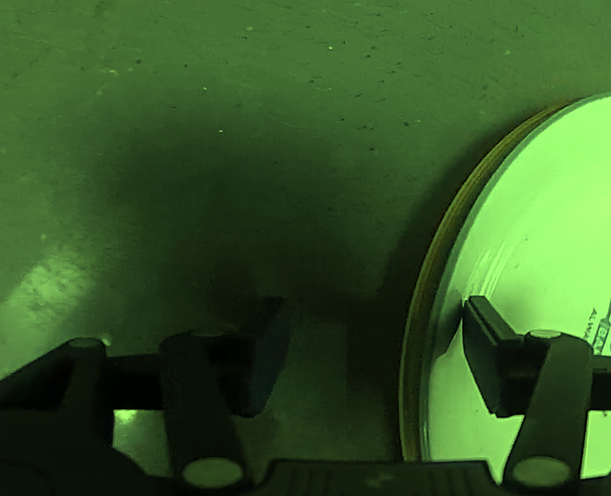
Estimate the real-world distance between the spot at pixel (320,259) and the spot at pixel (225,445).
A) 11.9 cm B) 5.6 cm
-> A)
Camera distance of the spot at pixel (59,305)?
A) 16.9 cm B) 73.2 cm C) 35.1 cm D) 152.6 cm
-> A)
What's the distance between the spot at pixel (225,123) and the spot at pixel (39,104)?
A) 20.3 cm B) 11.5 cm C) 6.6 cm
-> C)
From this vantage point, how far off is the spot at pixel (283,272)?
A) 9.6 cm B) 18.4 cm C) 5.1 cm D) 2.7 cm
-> B)
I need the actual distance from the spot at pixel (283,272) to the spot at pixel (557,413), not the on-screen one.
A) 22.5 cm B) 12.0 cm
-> B)
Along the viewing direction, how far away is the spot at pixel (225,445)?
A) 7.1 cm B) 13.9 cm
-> A)
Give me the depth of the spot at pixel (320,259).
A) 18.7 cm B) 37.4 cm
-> A)
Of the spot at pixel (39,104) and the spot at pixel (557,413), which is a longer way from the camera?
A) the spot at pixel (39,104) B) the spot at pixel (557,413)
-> A)
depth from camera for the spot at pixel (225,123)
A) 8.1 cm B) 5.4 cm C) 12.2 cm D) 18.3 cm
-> D)
